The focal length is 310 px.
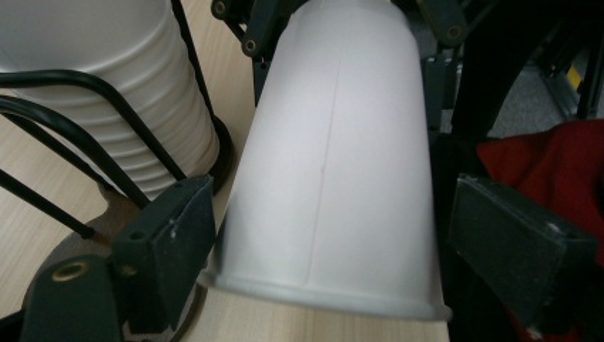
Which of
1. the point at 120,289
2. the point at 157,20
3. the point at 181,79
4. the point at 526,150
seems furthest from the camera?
the point at 526,150

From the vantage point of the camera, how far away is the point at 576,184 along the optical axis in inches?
9.64

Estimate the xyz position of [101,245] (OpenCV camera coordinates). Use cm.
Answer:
(-13.4, 5.1, 20.6)

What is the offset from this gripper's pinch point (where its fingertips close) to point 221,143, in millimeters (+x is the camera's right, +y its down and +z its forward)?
(-75, -29, 139)

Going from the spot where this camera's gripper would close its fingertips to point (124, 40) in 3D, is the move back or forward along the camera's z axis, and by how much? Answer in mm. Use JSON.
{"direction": "forward", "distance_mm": 23}

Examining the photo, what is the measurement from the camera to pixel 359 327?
0.613 feet

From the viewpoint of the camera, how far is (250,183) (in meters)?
0.085

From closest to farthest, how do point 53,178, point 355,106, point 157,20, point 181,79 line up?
point 355,106 < point 157,20 < point 181,79 < point 53,178

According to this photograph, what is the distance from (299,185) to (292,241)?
0.014m

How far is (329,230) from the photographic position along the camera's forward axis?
0.071m

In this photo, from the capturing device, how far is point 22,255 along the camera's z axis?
0.214 metres

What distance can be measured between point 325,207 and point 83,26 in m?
0.124

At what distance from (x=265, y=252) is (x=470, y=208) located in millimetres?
56

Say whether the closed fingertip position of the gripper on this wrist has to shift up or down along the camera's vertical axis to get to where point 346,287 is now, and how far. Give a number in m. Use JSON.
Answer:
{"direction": "down", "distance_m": 0.019}

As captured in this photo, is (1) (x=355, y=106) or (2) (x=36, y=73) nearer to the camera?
(1) (x=355, y=106)

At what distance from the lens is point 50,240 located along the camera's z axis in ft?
0.721

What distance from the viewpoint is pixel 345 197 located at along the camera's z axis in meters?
0.074

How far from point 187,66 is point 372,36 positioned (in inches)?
4.60

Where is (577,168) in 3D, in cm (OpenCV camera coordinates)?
(22.9, -0.1, 25.3)

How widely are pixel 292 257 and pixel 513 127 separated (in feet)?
4.099

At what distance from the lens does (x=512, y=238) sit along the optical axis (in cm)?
6.8

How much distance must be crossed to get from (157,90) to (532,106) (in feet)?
4.382

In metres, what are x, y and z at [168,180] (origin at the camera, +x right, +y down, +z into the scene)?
(-0.089, 0.007, 0.208)

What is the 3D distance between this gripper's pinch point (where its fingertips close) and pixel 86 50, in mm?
117

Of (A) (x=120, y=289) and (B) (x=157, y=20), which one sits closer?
(A) (x=120, y=289)

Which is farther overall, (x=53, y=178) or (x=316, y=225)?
(x=53, y=178)

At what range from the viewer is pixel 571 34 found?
1089 mm
